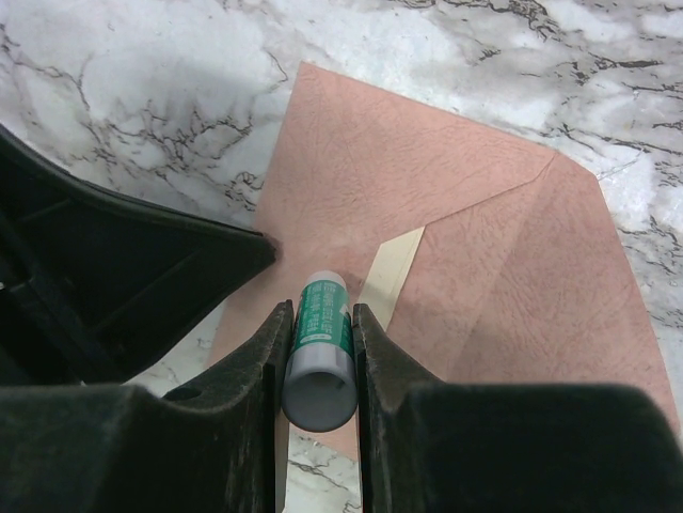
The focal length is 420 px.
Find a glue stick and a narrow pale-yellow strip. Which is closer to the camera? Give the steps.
Glue stick: at (318, 389), depth ≈ 10.4 cm
Narrow pale-yellow strip: at (392, 262), depth ≈ 18.2 cm
Comparison: 10.4 < 18.2
Closer to the camera: glue stick
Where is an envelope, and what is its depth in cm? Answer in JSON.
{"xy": [520, 293], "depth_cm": 17.0}
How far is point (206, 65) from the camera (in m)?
0.190
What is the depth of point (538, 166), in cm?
16.3
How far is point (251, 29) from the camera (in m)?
0.182
